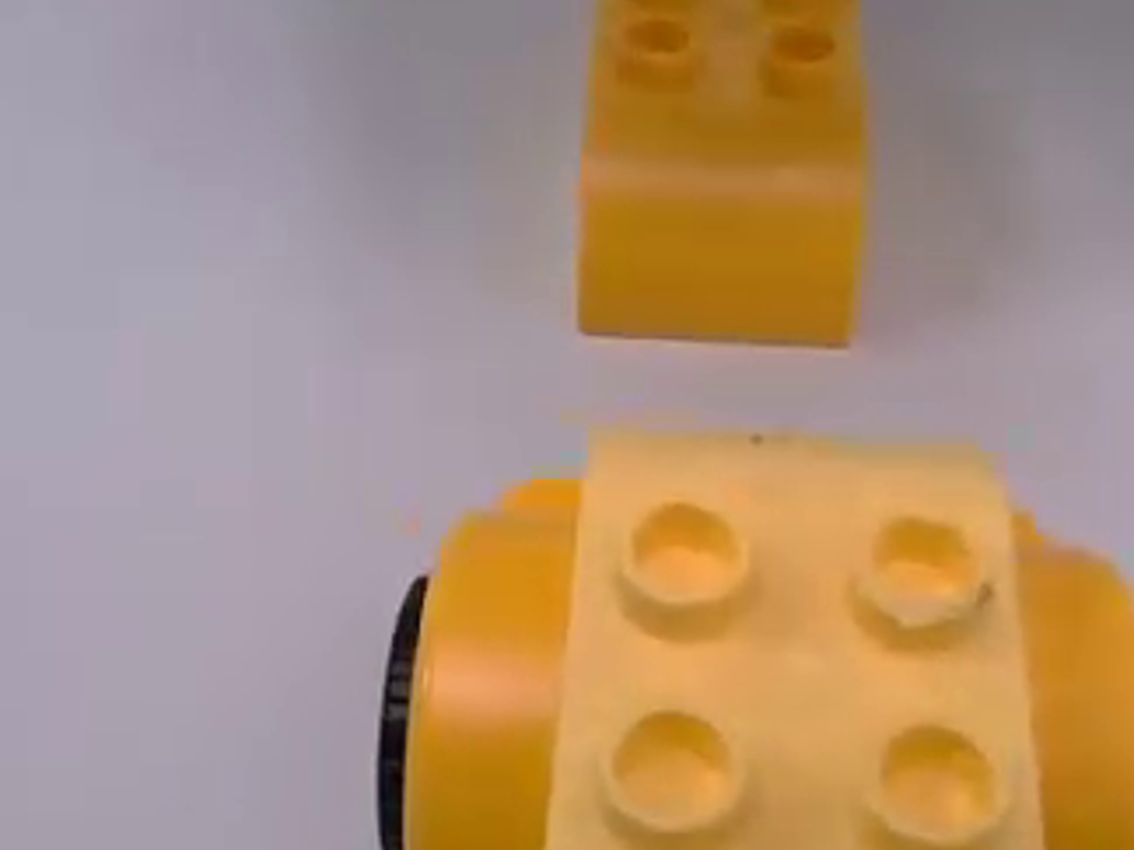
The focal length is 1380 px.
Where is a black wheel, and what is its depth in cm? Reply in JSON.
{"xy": [414, 599], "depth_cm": 10.9}
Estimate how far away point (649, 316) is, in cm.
15.9
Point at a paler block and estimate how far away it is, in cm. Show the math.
Pixel: (796, 704)
Edge pixels: (566, 665), (1027, 692)
Span in the image = √((1027 - 566)² + (692 - 665)²) = 462 px
Physical span ≈ 3.1 cm
Depth = focal length × physical span / span in the image = 1380 × 3.1 / 462 = 9.3 cm
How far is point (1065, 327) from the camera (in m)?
0.164
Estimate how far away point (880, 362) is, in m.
0.160
